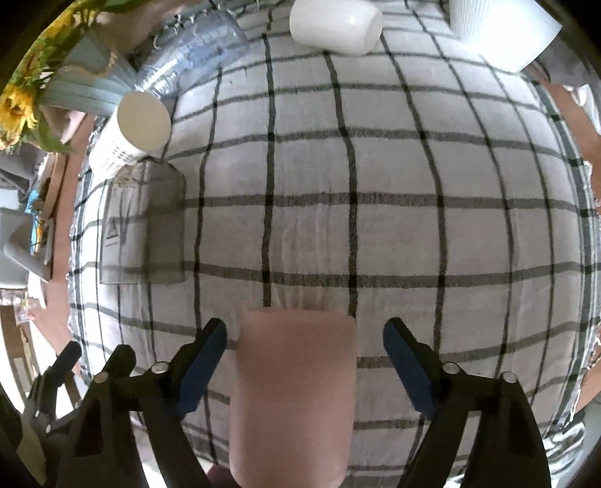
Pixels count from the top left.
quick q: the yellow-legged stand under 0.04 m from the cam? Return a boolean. No yellow-legged stand visible
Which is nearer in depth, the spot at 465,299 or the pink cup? The pink cup
